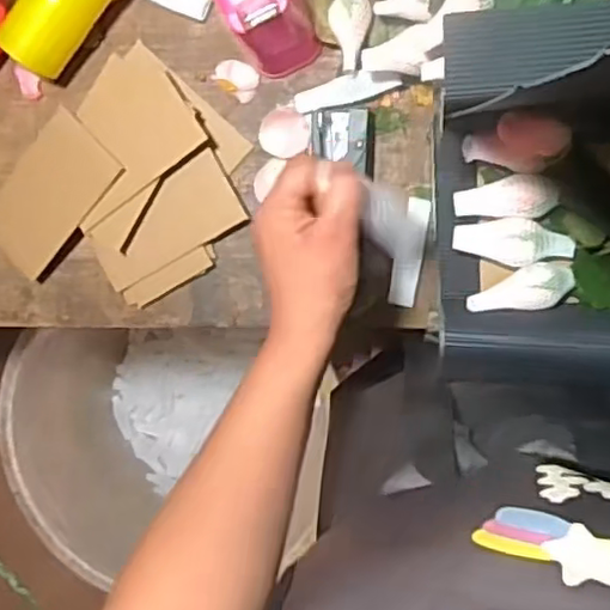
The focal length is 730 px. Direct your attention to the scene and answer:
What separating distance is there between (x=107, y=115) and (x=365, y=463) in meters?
0.356

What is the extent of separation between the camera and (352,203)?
0.454 m

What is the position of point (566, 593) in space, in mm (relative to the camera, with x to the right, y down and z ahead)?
(84, 91, 245)

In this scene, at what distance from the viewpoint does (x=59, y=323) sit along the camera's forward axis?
26.92 inches

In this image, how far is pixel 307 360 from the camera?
0.455 metres

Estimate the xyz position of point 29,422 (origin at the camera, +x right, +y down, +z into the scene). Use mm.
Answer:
(-450, 186, 1199)

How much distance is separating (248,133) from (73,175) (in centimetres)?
15.5

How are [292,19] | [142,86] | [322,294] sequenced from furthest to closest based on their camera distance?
1. [142,86]
2. [292,19]
3. [322,294]

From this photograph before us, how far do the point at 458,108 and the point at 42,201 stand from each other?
0.371m

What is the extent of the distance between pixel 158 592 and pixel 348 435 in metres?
0.205

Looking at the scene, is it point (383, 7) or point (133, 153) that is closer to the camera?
point (383, 7)

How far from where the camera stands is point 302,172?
46.2cm

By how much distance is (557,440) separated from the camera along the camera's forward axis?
1.402 feet

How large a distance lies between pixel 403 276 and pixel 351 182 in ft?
0.575

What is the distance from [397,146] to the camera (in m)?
0.602

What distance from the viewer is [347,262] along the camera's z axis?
45.4cm

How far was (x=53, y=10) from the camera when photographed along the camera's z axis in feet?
1.860

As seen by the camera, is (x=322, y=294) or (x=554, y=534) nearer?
(x=554, y=534)

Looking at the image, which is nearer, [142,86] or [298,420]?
[298,420]

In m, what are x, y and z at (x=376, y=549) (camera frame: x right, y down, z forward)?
(0.028, 0.097, 0.305)

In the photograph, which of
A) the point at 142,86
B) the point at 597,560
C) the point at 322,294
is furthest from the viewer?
the point at 142,86

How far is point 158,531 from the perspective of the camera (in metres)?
0.435

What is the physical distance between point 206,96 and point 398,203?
0.194 m
